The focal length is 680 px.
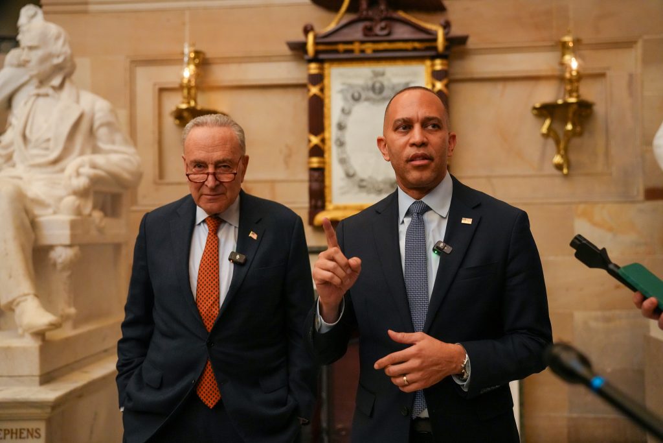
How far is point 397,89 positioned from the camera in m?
5.29

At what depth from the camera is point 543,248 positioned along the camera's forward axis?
526cm

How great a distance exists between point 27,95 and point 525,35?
3.72 m

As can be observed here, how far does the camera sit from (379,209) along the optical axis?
2172 mm

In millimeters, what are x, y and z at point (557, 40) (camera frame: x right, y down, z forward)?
(1761, -1406, 5262)

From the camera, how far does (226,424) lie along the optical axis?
2.35 metres

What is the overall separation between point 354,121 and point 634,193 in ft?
7.25

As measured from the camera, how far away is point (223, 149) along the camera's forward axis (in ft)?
7.85

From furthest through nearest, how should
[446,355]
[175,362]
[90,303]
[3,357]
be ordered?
[90,303] → [3,357] → [175,362] → [446,355]

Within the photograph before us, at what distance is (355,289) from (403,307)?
0.20 metres

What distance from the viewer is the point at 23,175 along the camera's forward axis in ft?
14.1

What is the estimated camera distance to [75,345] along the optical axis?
13.4 feet

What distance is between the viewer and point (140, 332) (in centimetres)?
256

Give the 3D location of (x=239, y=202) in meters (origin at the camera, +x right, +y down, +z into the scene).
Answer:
(-0.35, -0.07, 2.58)

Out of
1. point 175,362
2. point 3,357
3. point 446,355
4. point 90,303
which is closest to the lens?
point 446,355

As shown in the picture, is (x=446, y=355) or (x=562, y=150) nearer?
(x=446, y=355)

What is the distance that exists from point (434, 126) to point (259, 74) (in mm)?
3736

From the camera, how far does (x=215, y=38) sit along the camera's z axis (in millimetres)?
5570

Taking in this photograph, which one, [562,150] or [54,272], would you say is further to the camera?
[562,150]

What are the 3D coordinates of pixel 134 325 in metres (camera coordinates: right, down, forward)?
(-0.75, 0.40, 2.57)

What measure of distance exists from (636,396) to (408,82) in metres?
2.95

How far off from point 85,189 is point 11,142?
686 mm
